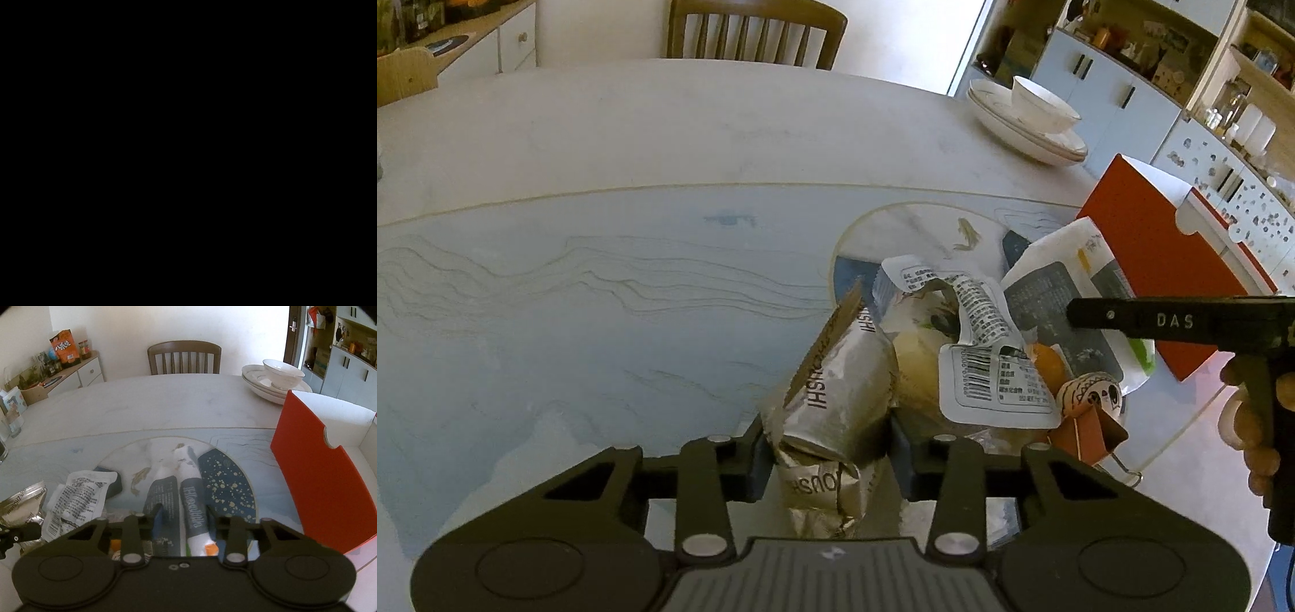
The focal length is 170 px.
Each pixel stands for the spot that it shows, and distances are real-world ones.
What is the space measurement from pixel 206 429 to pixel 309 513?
0.708 feet

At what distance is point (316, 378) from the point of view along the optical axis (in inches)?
69.80

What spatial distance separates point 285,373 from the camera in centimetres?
30.4

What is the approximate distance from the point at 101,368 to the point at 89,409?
0.89 meters

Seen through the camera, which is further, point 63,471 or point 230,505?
point 63,471

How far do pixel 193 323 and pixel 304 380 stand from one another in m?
2.32

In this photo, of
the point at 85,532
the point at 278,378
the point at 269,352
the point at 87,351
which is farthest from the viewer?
the point at 269,352

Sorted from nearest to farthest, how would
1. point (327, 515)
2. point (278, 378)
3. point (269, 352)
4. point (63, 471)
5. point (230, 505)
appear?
1. point (327, 515)
2. point (230, 505)
3. point (63, 471)
4. point (278, 378)
5. point (269, 352)

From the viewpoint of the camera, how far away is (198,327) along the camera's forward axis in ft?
2.72

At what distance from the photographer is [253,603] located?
0.03 meters

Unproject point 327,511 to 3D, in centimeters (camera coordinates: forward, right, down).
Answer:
(13.1, 14.7, 4.6)

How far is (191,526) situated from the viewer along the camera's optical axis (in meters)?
0.12

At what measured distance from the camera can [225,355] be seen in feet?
3.17

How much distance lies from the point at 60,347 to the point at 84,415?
834 millimetres

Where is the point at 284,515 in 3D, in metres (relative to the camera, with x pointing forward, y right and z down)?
(0.191, 0.126, 0.062)

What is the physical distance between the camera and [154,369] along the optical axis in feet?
3.25

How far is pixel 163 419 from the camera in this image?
0.33 meters

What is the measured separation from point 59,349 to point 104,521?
1.20 m

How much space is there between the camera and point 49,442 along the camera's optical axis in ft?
1.04

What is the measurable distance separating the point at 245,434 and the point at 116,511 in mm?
244

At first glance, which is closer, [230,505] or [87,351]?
[230,505]

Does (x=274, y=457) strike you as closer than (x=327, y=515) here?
No

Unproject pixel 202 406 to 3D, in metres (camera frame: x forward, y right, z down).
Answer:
(0.361, 0.038, -0.129)
